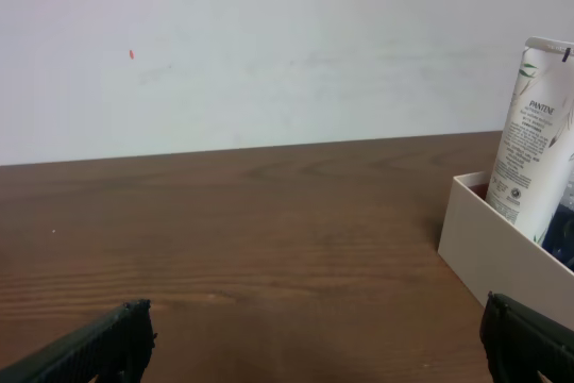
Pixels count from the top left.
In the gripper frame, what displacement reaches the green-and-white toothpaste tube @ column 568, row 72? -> 16.8 centimetres right, 4.4 centimetres up, 16.4 centimetres forward
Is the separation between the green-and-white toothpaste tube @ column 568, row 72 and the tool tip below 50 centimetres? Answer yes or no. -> yes
